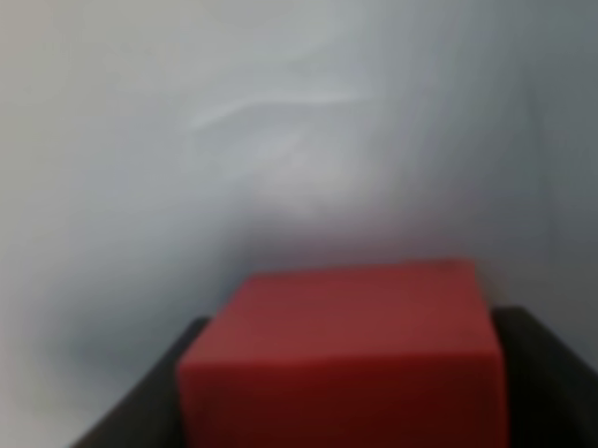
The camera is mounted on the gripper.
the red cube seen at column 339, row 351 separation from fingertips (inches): 0.8
